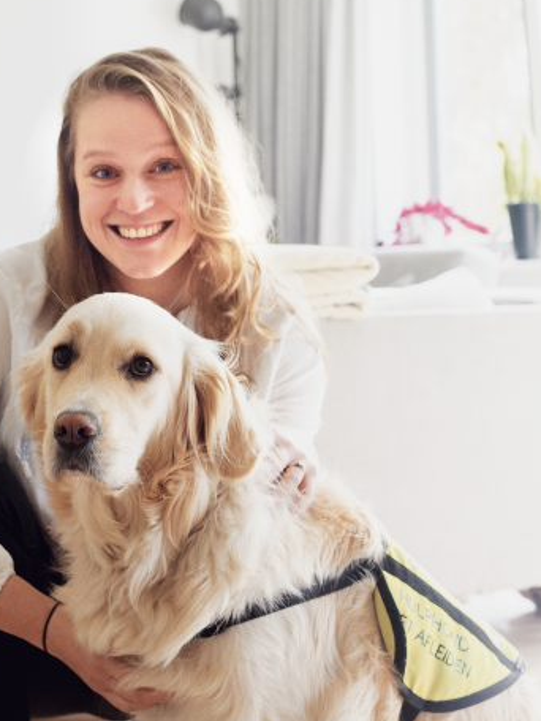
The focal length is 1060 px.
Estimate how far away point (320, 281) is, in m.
2.340
